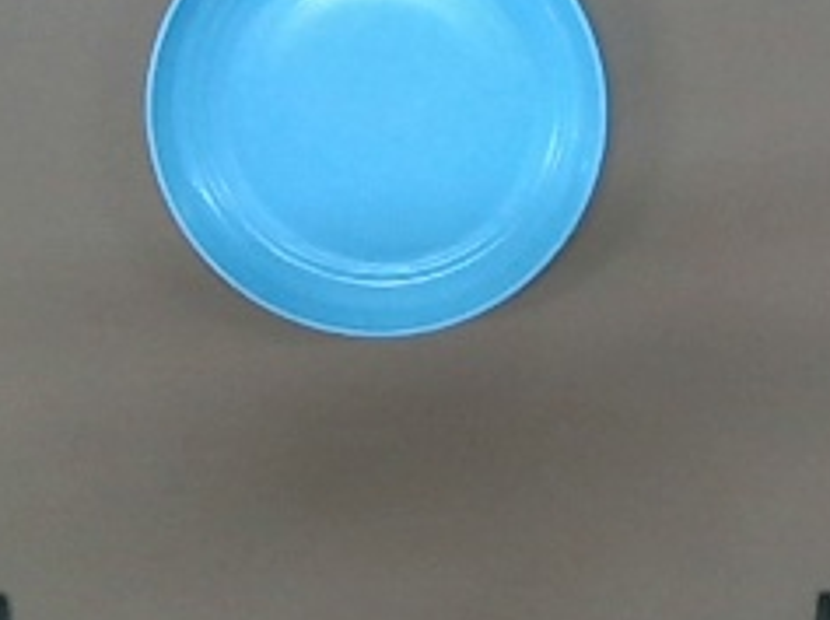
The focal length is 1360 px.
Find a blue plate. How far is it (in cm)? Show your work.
Position in the image: (372, 92)
Opposite edges: (148, 110), (604, 110)
Apparent span = 604 - 148 = 456 px
Physical span ≈ 19.6 cm
Distance from the camera = focal length * physical span / apparent span = 1360 * 19.6 / 456 = 58.5 cm
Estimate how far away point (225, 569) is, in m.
0.636
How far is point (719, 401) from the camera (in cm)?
63.2
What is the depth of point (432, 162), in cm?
60.4
